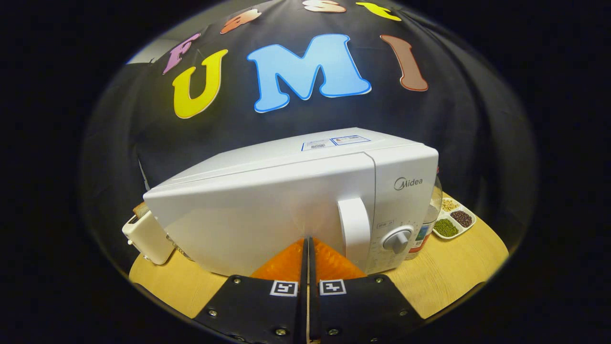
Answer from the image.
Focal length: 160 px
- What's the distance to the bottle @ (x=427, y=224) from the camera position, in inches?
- Maybe 6.6 inches.
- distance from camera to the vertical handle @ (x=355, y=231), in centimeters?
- I'd say 10.4 centimeters.
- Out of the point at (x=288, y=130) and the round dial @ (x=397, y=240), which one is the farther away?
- My answer is the point at (x=288, y=130).
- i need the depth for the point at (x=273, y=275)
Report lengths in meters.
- Roughly 0.079 meters.
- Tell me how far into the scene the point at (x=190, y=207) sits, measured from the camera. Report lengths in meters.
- Its depth is about 0.124 meters.
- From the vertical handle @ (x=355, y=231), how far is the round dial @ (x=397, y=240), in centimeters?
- About 7.7 centimeters.
